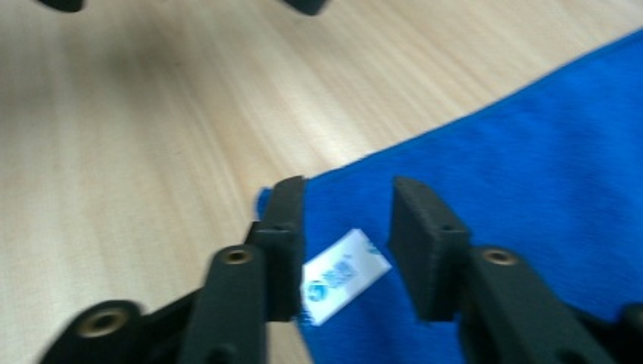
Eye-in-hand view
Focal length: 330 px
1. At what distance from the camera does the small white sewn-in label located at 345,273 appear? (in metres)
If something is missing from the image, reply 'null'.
0.132 meters
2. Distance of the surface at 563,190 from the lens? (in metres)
0.148 meters
